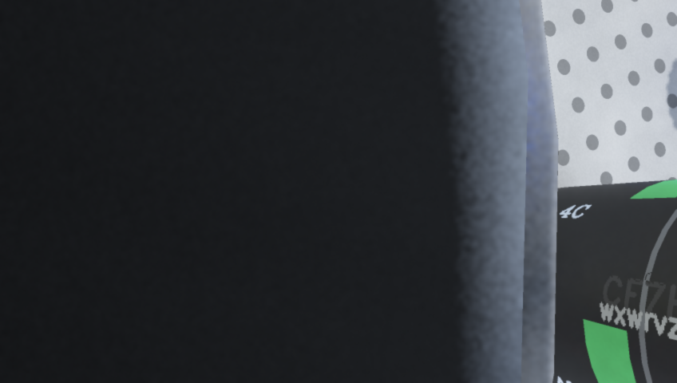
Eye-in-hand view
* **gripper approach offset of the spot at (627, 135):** 71 millimeters
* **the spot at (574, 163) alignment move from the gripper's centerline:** right: 91 millimeters / up: 35 millimeters
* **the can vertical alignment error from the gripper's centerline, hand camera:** up: 87 millimeters
